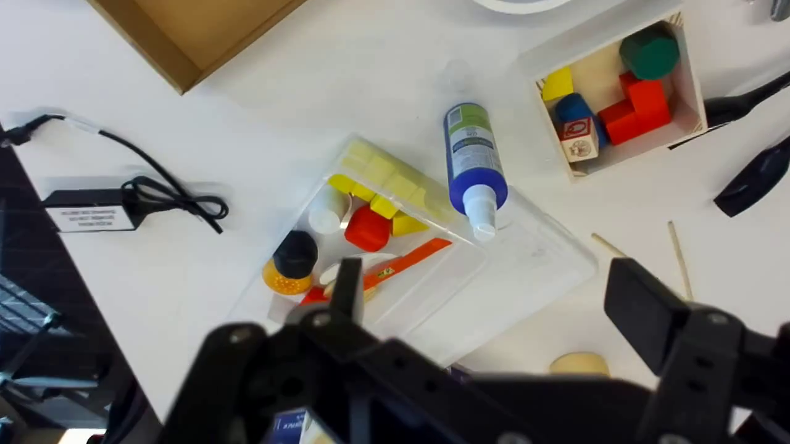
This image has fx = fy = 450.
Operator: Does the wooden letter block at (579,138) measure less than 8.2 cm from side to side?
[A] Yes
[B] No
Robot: A
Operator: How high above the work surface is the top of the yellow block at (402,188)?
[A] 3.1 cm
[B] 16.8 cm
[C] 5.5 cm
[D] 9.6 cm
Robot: D
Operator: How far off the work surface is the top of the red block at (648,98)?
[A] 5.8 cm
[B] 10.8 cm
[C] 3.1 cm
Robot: C
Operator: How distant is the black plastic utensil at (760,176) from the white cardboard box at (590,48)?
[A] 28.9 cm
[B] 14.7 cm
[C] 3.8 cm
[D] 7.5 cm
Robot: A
